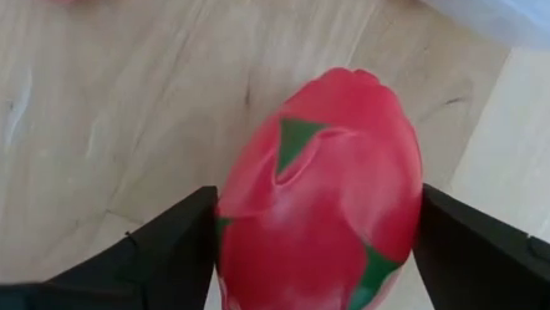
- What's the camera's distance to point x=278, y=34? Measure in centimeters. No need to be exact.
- Measured from the camera, point x=278, y=34 is 12 cm away.
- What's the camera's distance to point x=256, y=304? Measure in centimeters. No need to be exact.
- Measured from the camera, point x=256, y=304 is 8 cm away.
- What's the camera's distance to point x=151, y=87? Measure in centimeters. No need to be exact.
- Measured from the camera, point x=151, y=87 is 12 cm away.
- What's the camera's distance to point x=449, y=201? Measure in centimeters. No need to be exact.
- Measured from the camera, point x=449, y=201 is 9 cm away.
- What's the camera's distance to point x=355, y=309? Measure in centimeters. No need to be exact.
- Measured from the camera, point x=355, y=309 is 9 cm away.
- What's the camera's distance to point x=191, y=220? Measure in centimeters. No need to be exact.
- Measured from the camera, point x=191, y=220 is 8 cm away.
